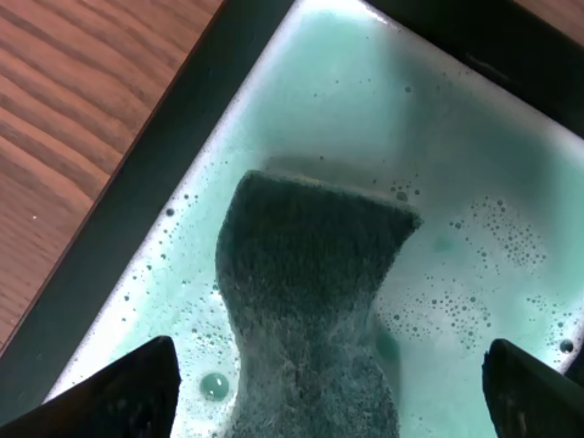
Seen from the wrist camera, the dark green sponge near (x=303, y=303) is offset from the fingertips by 8mm left.
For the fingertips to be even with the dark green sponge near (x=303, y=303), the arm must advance 29mm.
